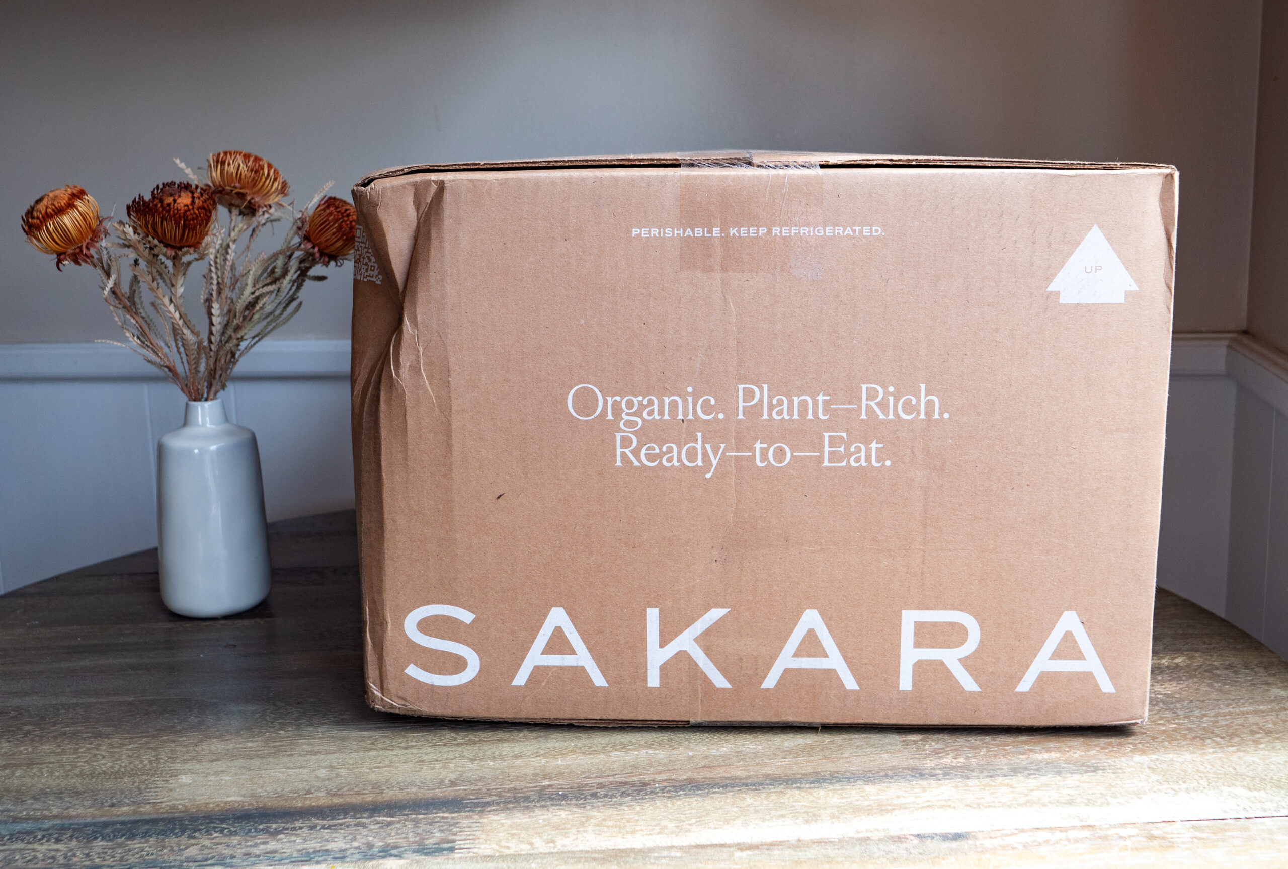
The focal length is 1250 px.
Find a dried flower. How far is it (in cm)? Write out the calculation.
Pixel: (174, 214)
Endpoints: (127, 215), (214, 213)
Size in pixels = √((214 − 127)² + (215 − 213)²) = 87 px
Physical size ≈ 5.3 cm
Depth = focal length × physical size / size in pixels = 1250 × 5.3 / 87 = 76.1 cm
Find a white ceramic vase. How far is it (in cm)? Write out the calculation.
Pixel: (212, 517)
Endpoints: (206, 403), (217, 617)
Size in pixels = √((217 − 206)² + (617 − 403)²) = 214 px
Physical size ≈ 14.1 cm
Depth = focal length × physical size / size in pixels = 1250 × 14.1 / 214 = 82.4 cm
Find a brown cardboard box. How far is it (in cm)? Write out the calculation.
Pixel: (759, 438)
Endpoints: (359, 444), (1158, 431)
Size in pixels = √((1158 − 359)² + (444 − 431)²) = 799 px
Physical size ≈ 41.4 cm
Depth = focal length × physical size / size in pixels = 1250 × 41.4 / 799 = 64.8 cm
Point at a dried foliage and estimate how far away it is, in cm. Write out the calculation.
Pixel: (189, 242)
Endpoints: (37, 247), (349, 252)
Size in pixels = √((349 − 37)² + (252 − 247)²) = 312 px
Physical size ≈ 20.2 cm
Depth = focal length × physical size / size in pixels = 1250 × 20.2 / 312 = 80.9 cm
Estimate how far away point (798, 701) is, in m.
0.670
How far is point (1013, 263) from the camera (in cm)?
63.4
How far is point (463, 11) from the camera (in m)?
1.073
